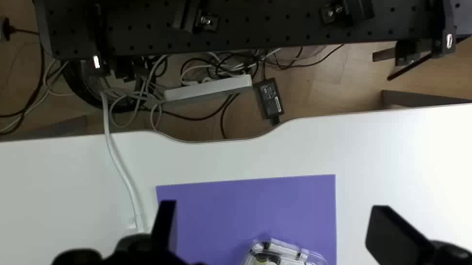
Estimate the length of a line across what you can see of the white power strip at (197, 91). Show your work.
True span ≈ 30.8 cm
Endpoints: (165, 98), (251, 81)
Span in the image = √((251 − 165)² + (98 − 81)²) = 88 px
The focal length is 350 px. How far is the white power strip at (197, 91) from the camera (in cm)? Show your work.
Depth = focal length × true span ÷ span in the image = 350 × 30.8 ÷ 88 = 122.5 cm
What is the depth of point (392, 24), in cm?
53.7
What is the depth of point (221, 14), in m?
0.548
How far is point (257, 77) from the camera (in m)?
1.309
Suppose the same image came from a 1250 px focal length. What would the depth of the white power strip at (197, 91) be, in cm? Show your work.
Depth = focal length × true span ÷ span in the image = 1250 × 30.8 ÷ 88 = 437.5 cm
